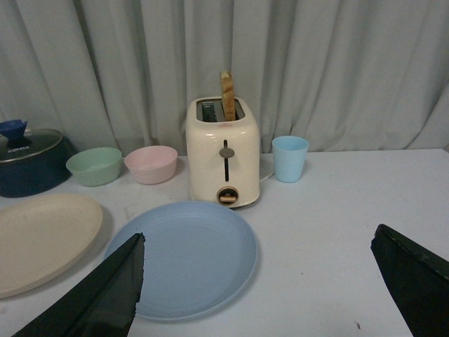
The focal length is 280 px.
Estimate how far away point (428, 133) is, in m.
0.699
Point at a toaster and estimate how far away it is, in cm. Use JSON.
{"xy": [223, 149], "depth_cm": 45.6}
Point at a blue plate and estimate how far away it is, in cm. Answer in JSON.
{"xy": [201, 249], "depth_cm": 44.2}
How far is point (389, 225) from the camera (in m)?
0.494
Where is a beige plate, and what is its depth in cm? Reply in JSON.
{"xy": [47, 231], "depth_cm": 48.6}
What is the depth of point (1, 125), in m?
0.581
